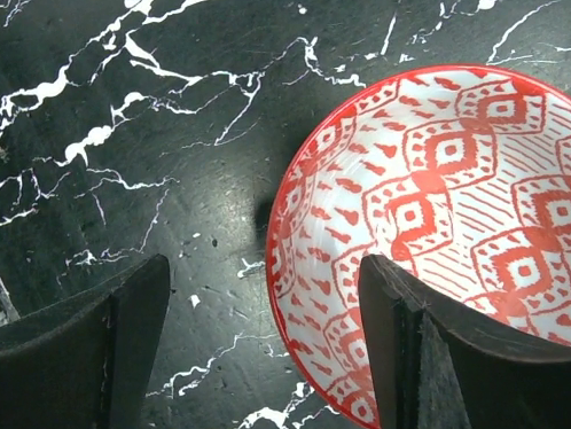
which is deeper the spot at pixel (461, 359) or the spot at pixel (433, 43) Answer: spot at pixel (433, 43)
What distance separates the spot at pixel (204, 121) from the camera, in inches? Number only. Answer: 8.6
How far apart, point to point, are the spot at pixel (494, 226) and the spot at pixel (433, 43), in inches? Number only. Answer: 3.4
Find the depth of the spot at pixel (407, 420). Answer in inches. Number only. Answer: 3.8
What depth does the camera see the spot at pixel (187, 232) at, in inches? Number only. Answer: 9.0
